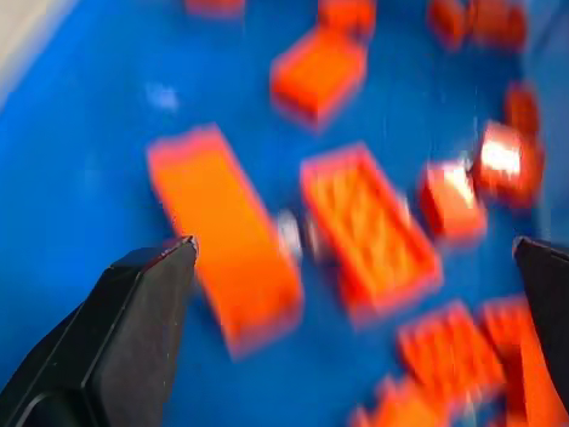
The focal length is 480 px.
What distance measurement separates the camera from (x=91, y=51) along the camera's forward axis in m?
0.179

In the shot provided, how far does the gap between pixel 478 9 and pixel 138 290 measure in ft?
0.819

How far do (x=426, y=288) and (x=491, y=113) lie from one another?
106 millimetres

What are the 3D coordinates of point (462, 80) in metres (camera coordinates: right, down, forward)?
(0.091, -0.068, 0.240)

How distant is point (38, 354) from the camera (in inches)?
2.57

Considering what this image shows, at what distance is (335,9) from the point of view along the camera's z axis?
0.789 ft

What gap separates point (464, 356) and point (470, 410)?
0.017 meters

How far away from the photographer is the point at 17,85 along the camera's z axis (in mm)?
141

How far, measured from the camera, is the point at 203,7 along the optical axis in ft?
0.803

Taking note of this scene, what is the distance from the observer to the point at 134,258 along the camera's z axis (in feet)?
0.277

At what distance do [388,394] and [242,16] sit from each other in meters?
0.191

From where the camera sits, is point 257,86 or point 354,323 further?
point 257,86

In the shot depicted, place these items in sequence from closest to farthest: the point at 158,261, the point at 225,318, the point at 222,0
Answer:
the point at 158,261, the point at 225,318, the point at 222,0

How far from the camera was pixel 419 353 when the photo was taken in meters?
0.152

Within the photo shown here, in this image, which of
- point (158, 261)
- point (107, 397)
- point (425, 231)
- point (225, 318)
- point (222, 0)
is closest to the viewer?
point (107, 397)

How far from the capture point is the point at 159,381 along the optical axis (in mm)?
79

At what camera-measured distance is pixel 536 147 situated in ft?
0.677

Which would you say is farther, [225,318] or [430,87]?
[430,87]

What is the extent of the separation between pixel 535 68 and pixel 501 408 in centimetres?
16.9

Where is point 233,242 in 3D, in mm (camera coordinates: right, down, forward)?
(-17, 10, 163)

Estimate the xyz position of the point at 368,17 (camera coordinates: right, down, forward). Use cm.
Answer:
(4.3, -10.1, 24.7)

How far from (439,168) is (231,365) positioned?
0.110 meters

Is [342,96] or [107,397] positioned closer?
[107,397]
